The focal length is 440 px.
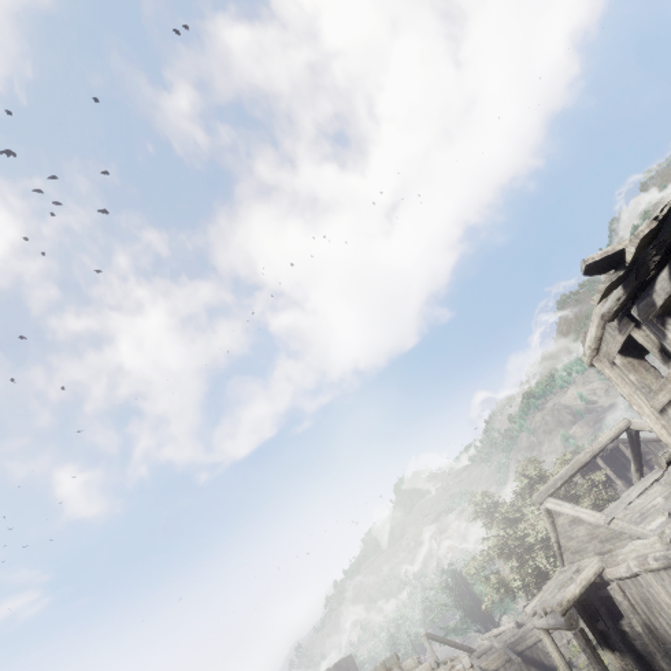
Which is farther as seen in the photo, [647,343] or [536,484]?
[536,484]

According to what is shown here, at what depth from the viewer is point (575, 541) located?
1508 centimetres

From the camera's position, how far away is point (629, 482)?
32843 millimetres

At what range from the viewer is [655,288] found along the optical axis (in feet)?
23.0

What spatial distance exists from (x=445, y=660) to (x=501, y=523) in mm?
10527

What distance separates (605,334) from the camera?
883cm

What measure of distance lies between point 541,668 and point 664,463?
27.3 metres

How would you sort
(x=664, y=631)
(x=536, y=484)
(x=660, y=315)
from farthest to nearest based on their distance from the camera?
(x=536, y=484), (x=664, y=631), (x=660, y=315)

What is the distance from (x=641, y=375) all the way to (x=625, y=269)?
9.15 ft

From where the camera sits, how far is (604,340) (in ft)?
29.3

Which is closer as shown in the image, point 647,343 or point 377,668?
point 647,343

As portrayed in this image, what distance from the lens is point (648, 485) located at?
498 inches

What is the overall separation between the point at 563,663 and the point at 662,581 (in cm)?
799

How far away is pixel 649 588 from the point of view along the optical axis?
11.7 metres

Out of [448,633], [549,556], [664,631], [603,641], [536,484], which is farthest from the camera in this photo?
[448,633]

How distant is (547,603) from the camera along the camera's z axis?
50.3ft

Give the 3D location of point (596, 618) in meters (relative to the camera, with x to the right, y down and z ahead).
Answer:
(10.79, 11.68, 16.19)

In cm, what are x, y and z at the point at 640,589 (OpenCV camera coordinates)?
(960, 800, 1232)

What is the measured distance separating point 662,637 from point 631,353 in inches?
419

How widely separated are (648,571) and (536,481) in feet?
58.7

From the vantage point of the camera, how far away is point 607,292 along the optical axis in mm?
7032

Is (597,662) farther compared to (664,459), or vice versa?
(597,662)

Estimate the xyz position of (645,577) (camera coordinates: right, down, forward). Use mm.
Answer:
(9281, 7232, 11723)
